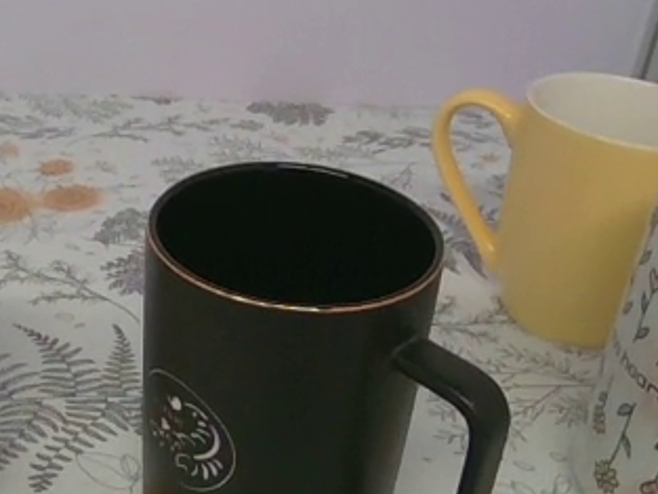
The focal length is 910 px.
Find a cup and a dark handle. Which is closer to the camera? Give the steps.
Cup: pixel (560, 223), depth ≈ 37.0 cm
Dark handle: pixel (423, 360), depth ≈ 23.1 cm
Compare the depths: 23.1 < 37.0
Closer to the camera: dark handle
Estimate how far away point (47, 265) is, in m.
0.436
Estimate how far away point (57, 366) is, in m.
0.370
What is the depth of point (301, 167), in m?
0.284
